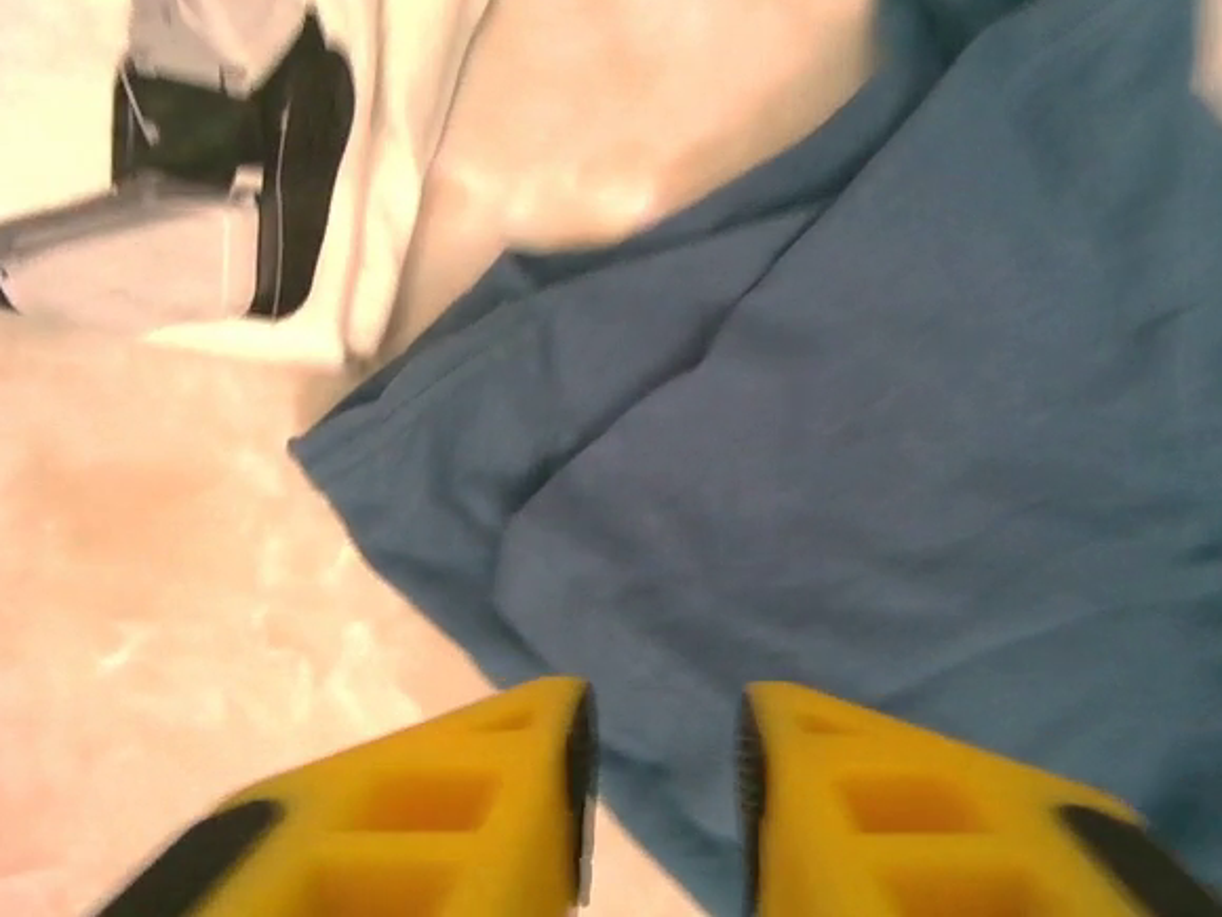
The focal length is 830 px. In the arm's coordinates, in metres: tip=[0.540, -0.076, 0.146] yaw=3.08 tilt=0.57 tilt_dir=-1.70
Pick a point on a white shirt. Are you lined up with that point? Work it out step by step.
White shirt: pixel (411, 116)
Spot straight below the gripper: (645, 601)
Error right in the picture ≈ -0.062 m
Error up in the picture ≈ 0.126 m
Picture right, in the arm's axes = (cos(yaw), sin(yaw)) = (cos(3.08), sin(3.08)) = (-0.998, 0.062)
Picture up, in the arm's axes = (-sin(yaw), cos(yaw)) = (-0.062, -0.998)
Move = error right × picture right + error up × picture up = -0.062 × (-0.998, 0.062) + 0.126 × (-0.062, -0.998) = (0.054, -0.130) m
Goal = tip + move = (0.540, -0.076) + (0.054, -0.130) = (0.594, -0.206) m
Distance to move = √(0.054² + (-0.130)²) = 0.141 m
Lined up (within 0.02 m)? 0.141 ≥ 0.02, so no
